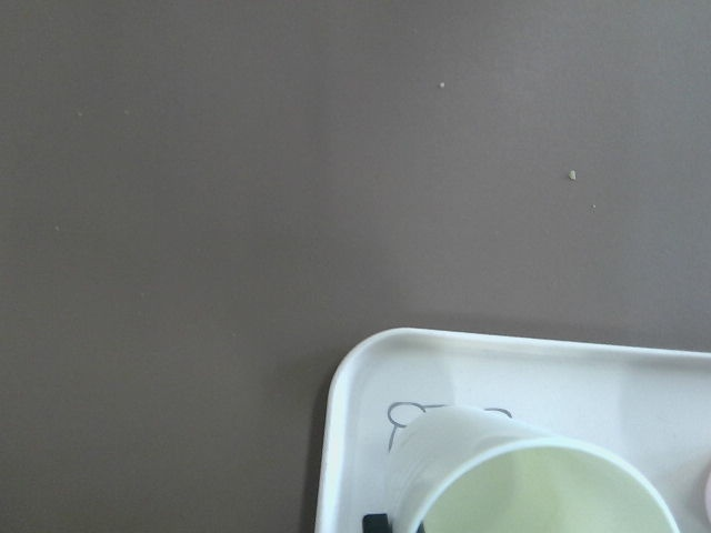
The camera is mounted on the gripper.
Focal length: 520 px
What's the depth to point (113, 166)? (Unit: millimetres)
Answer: The depth is 242 mm.
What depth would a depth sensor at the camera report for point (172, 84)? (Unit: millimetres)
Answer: It's roughly 247 mm from the lens.
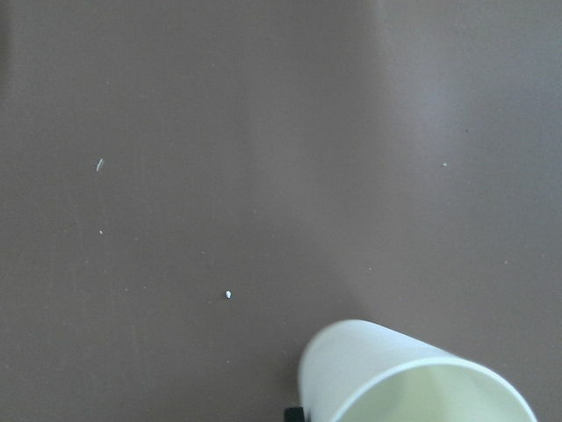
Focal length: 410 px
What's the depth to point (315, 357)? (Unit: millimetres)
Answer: The depth is 209 mm.
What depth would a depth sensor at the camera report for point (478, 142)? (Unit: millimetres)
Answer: It's roughly 233 mm from the lens.
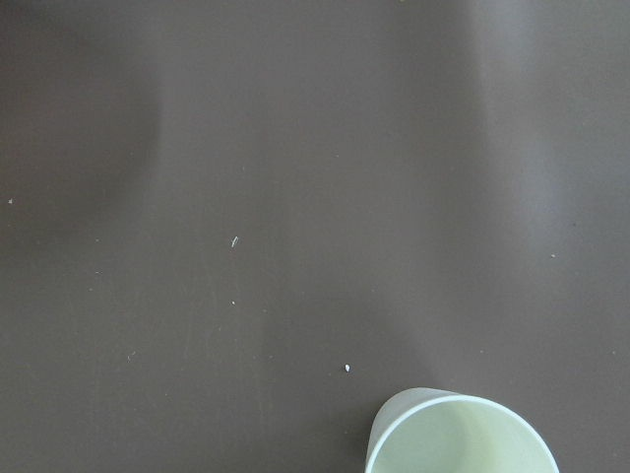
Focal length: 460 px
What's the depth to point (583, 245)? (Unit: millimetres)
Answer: The depth is 269 mm.
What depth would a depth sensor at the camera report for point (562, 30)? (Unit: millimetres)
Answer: It's roughly 293 mm from the lens.
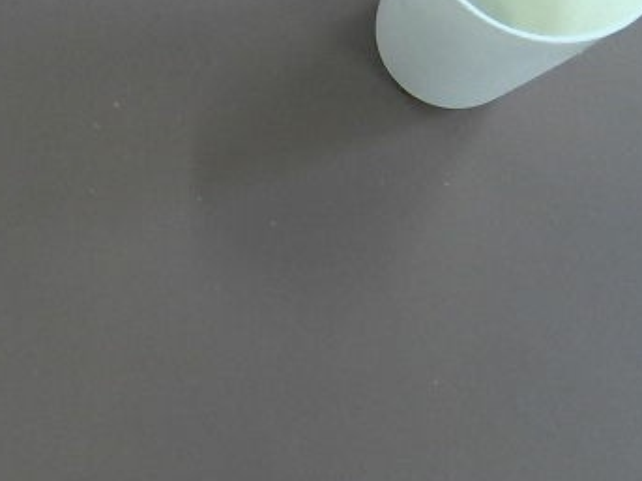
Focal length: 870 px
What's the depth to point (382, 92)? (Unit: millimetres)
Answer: The depth is 326 mm.
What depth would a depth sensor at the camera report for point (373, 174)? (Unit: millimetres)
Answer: It's roughly 318 mm from the lens.
